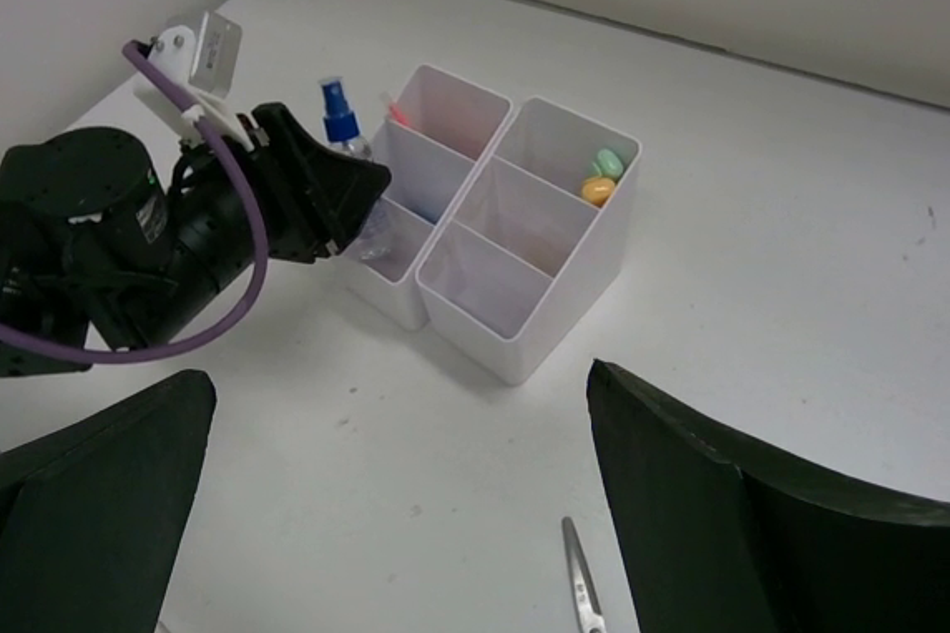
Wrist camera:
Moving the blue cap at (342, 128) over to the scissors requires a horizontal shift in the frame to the right.
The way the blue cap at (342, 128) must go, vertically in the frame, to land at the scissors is down.
